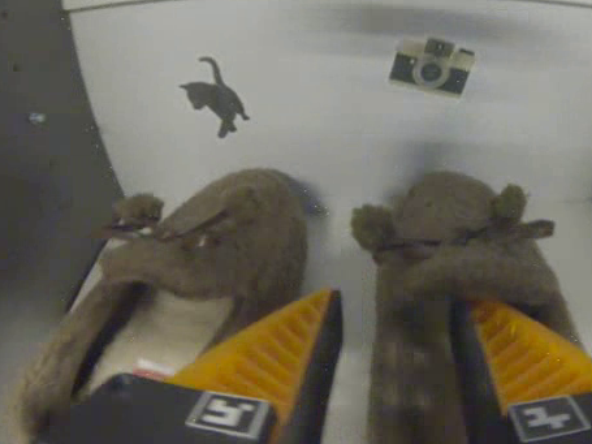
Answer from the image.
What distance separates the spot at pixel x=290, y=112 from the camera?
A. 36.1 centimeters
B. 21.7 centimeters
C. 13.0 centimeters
B
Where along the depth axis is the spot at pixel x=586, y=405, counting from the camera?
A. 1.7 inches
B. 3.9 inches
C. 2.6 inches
C
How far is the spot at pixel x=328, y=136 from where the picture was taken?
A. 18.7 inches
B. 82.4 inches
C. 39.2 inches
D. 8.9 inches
D
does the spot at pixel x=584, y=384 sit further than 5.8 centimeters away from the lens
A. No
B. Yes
B
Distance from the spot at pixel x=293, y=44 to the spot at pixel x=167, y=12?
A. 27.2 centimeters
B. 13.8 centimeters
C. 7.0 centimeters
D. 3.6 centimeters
C
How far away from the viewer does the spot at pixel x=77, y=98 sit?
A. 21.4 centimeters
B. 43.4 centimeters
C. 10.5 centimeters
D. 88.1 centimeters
A
